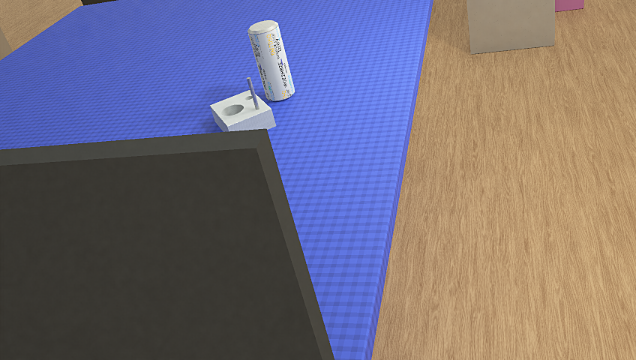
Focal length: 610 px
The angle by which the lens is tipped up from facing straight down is 57 degrees.
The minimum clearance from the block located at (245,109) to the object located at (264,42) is 0.024 m.
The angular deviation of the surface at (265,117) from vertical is 0 degrees.
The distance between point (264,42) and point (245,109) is 0.117 m.
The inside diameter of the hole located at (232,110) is 0.039 m.
